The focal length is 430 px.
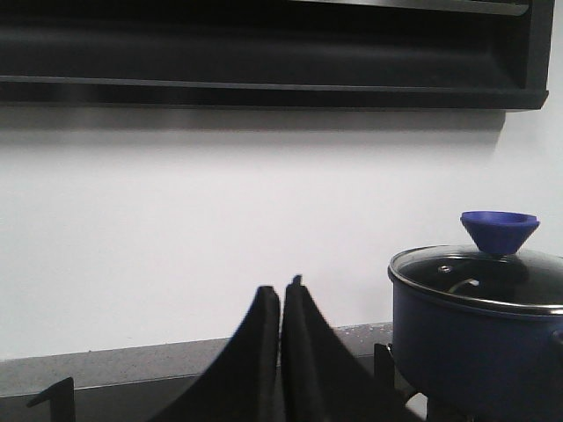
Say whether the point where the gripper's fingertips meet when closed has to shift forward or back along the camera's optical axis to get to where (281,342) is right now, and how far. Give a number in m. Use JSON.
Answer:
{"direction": "back", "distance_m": 0.021}

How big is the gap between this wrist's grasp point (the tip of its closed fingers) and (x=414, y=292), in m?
0.240

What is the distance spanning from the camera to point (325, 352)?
7.9cm

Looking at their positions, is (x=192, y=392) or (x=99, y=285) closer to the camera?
(x=192, y=392)

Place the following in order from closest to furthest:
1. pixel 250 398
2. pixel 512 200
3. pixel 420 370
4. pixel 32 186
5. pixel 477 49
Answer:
pixel 250 398, pixel 420 370, pixel 32 186, pixel 477 49, pixel 512 200

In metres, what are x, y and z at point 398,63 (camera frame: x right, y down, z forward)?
(0.149, -0.167, 0.561)

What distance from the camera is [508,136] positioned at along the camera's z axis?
648mm

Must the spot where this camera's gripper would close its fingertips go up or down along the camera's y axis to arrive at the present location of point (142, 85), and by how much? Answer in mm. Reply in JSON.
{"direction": "up", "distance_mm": 148}

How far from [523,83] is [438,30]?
13.0 cm

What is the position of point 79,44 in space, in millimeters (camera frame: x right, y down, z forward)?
(-221, -163, 479)

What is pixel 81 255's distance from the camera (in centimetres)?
53.6

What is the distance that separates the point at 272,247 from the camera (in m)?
0.588

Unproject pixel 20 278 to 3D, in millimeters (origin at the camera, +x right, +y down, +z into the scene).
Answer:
(-313, 102, 525)

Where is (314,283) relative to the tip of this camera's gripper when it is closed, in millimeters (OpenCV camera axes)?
(46, 93, 491)

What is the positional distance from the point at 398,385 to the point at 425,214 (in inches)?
10.71

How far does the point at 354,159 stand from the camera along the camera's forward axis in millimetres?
600

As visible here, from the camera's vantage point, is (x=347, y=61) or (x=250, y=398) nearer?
(x=250, y=398)

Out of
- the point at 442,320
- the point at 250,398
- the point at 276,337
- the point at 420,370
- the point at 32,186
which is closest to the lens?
the point at 250,398

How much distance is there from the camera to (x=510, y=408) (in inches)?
11.39

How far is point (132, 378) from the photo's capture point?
1.608 ft

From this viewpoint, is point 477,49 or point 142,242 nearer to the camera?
point 142,242

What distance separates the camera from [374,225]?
2.023 feet

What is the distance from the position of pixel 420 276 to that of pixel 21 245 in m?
0.455

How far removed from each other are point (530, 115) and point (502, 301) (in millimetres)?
469

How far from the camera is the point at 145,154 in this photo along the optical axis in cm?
53.9

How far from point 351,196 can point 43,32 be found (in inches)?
16.43

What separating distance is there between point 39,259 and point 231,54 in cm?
33.8
